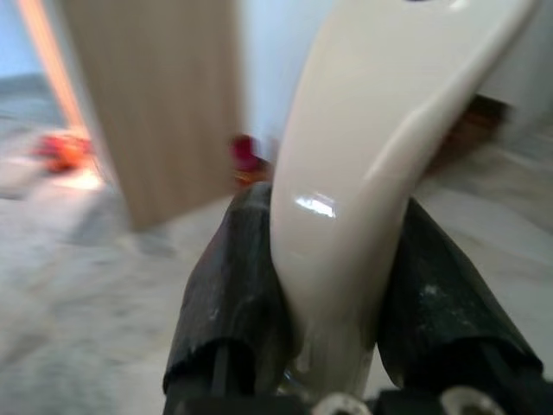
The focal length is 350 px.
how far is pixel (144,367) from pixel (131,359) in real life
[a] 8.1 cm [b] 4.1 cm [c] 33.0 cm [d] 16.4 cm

[b]

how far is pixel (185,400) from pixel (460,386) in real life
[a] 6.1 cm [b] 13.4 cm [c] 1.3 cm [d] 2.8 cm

[a]

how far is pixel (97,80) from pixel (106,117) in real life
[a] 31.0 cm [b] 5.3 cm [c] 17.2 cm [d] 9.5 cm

[d]

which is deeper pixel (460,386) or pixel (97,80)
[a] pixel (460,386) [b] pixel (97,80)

[b]

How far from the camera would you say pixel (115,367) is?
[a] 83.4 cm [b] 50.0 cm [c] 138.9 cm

[a]

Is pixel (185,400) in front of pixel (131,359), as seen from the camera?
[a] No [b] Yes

[b]

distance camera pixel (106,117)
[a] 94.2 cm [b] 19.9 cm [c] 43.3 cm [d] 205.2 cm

[a]

